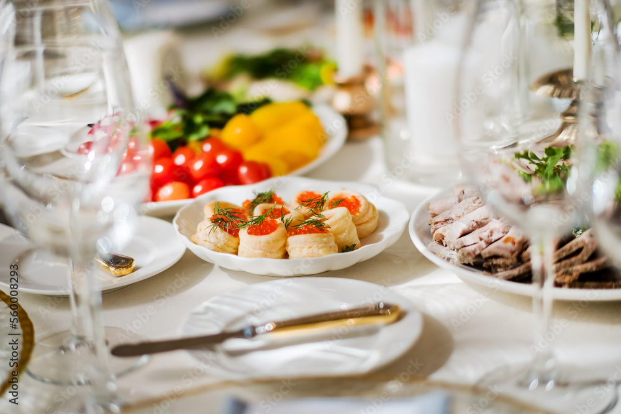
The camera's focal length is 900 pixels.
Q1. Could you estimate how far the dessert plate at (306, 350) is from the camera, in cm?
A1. 69.0 centimeters

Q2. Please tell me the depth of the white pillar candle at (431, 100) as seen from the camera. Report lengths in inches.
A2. 41.5 inches

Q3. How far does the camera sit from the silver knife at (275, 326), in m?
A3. 0.693 meters

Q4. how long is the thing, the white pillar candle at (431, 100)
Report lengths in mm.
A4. 144 millimeters

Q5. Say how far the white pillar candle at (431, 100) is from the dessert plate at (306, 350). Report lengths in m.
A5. 0.456 meters

